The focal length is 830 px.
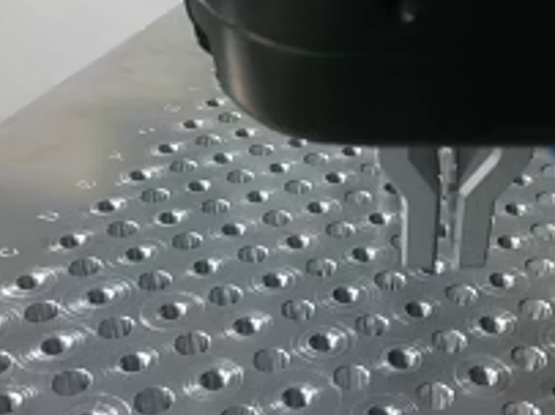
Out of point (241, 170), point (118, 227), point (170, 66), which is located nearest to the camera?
point (118, 227)

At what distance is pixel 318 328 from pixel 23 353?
2.76 inches

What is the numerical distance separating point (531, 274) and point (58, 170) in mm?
154

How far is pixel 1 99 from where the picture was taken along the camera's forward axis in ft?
5.30

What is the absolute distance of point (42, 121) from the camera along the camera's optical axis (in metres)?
0.31

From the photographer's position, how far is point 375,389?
0.19 metres

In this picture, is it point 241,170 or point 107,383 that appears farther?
point 241,170

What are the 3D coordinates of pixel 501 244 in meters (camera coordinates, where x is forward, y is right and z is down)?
(0.246, 0.068, 0.011)

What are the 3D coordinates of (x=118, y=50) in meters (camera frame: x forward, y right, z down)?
(0.370, -0.067, -0.068)

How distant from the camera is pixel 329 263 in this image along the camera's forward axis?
236 millimetres

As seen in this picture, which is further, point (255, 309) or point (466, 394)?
point (255, 309)

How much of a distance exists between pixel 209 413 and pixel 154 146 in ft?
0.43

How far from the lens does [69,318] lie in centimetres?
21.7

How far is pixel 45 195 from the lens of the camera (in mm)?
268

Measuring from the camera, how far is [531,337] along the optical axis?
0.21m

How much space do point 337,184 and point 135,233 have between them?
0.219 ft

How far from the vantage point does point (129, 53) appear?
14.50 inches

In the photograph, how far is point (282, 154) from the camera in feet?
0.95

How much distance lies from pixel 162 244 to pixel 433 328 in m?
0.08

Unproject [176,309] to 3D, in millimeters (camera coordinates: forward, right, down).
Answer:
(219, -26, 26)

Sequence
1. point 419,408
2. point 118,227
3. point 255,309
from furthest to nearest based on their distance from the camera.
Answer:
point 118,227 > point 255,309 > point 419,408

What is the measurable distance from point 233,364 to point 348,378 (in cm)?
2.8

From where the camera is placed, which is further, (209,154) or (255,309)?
(209,154)
